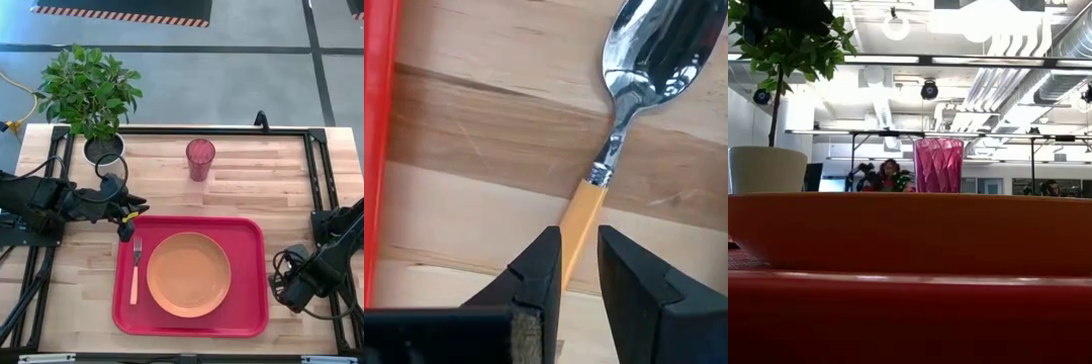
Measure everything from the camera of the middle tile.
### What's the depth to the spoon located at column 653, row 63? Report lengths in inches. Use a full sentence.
Seen from the camera, the spoon located at column 653, row 63 lies at a depth of 5.4 inches.

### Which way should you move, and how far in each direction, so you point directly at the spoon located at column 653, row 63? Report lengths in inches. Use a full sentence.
Lining the jaws up with the spoon located at column 653, row 63 requires a translation of 1.3 inches to the right and 2.1 inches up.

